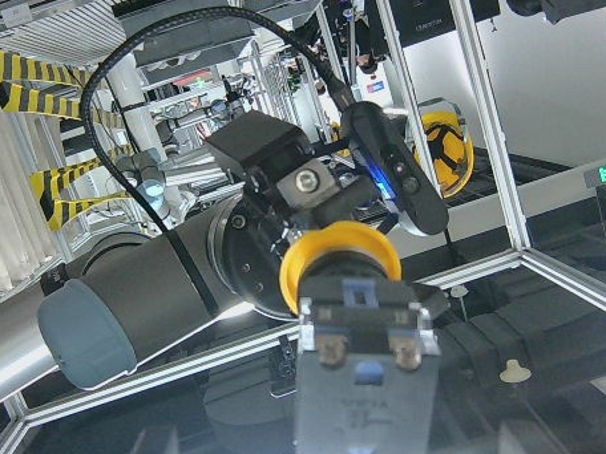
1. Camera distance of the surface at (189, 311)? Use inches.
16.7 inches
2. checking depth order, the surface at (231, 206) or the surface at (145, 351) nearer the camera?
the surface at (231, 206)
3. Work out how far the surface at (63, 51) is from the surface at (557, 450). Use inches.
95.7 inches
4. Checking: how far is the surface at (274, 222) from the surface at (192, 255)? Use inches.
5.6 inches
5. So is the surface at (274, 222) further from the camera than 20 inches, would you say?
no
